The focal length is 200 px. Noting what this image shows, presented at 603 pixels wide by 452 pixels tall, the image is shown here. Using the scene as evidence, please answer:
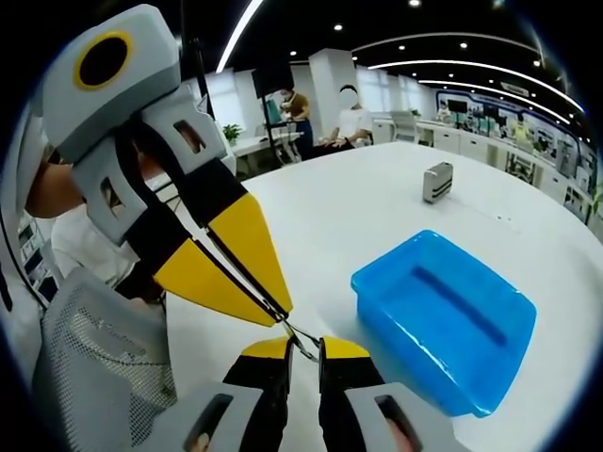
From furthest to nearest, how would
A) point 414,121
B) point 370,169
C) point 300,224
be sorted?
point 414,121, point 370,169, point 300,224

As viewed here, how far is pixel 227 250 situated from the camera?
2.60 inches

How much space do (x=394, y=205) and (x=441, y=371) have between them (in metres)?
0.325

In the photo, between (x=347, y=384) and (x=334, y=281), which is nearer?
(x=347, y=384)

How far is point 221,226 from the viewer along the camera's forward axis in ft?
0.212

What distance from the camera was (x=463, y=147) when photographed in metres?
1.679

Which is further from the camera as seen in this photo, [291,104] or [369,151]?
[291,104]

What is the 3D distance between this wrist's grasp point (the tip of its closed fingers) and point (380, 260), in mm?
93

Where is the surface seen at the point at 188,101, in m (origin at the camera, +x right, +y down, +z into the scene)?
(-0.056, -0.067, 0.067)

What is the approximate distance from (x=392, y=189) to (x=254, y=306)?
0.443m

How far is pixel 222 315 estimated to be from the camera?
216 millimetres

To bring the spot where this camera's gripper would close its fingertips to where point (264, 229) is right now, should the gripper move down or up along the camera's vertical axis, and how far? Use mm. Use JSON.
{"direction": "up", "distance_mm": 65}

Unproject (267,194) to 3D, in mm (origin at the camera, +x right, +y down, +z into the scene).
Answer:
(-100, -119, 513)

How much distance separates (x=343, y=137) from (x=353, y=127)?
169 millimetres

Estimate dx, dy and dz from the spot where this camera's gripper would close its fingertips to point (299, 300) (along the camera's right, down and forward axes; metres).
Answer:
(-0.010, 0.009, 0.096)

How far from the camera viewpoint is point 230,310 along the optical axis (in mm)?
63

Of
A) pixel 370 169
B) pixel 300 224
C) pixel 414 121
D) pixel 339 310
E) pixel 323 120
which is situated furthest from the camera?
pixel 323 120

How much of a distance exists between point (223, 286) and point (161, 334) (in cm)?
24.0

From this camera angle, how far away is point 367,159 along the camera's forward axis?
65.6 cm

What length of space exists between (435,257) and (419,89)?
22.565 ft

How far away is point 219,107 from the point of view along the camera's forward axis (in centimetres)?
325.2

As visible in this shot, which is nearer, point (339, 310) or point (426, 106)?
point (339, 310)

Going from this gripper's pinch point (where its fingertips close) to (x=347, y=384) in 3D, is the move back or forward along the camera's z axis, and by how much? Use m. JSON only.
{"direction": "back", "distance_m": 0.069}

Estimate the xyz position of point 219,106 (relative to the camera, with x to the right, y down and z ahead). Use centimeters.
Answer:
(-181.9, -281.4, 324.4)

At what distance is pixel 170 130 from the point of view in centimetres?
6.2

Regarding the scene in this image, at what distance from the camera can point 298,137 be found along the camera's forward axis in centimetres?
204.5

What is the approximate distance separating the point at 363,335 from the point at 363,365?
117mm
